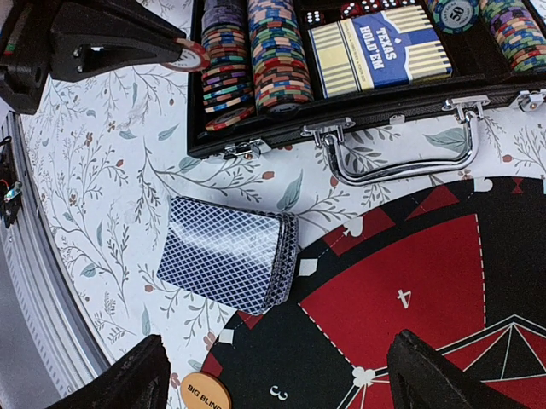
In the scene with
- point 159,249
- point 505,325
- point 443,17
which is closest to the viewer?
point 505,325

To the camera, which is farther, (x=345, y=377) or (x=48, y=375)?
(x=48, y=375)

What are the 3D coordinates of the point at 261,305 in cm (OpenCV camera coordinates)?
(-0.8, 6.2, 16.8)

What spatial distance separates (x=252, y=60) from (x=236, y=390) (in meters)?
0.250

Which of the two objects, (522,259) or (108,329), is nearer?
(522,259)

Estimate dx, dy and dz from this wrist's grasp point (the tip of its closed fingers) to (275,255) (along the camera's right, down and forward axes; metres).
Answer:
(0.000, -0.021, 0.080)

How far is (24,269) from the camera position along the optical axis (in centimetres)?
33.1

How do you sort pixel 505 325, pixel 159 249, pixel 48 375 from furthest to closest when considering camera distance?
pixel 48 375 > pixel 159 249 > pixel 505 325

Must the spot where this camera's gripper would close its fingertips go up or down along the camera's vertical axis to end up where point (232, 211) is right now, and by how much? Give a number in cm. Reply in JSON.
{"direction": "up", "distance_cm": 4.7}

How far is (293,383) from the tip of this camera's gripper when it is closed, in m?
0.119

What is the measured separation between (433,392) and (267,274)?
12.2cm

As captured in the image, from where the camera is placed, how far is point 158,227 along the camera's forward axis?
24.2 centimetres

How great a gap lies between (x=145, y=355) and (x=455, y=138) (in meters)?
0.213

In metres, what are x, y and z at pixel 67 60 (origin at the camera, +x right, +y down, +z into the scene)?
(-0.115, -0.079, 0.121)

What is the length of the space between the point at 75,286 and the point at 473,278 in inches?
15.17

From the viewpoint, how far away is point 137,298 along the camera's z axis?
0.788 feet

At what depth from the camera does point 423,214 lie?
0.172 meters

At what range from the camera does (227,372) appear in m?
0.200

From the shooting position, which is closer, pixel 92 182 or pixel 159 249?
pixel 159 249

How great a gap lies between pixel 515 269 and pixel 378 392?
12.5 cm

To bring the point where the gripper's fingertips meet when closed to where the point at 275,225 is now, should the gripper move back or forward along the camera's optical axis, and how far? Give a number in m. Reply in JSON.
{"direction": "forward", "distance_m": 0.080}

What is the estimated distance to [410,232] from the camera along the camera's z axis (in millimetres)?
173

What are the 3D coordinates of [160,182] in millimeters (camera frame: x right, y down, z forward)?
(-102, -18, 249)

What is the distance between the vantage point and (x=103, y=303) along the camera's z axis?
10.09 inches

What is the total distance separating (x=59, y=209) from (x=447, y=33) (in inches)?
18.02

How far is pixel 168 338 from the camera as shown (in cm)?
22.3

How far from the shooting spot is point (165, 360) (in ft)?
0.305
